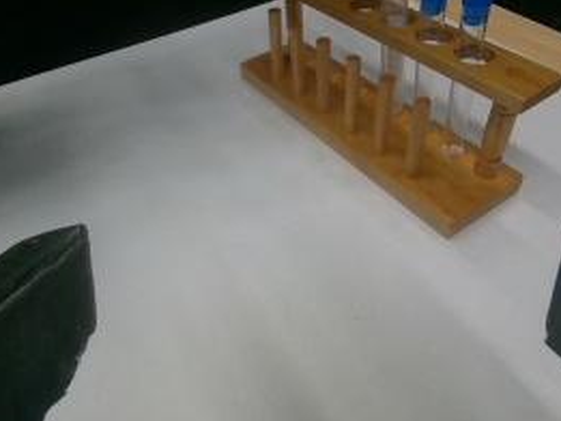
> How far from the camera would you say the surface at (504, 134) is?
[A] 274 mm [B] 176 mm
[A]
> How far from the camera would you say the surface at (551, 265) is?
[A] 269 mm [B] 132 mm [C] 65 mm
[A]
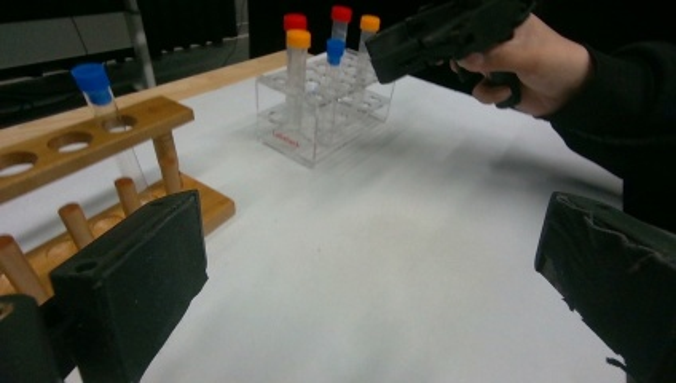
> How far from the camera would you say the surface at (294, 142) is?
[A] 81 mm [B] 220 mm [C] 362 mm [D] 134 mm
[C]
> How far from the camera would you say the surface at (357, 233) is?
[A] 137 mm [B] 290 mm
[B]
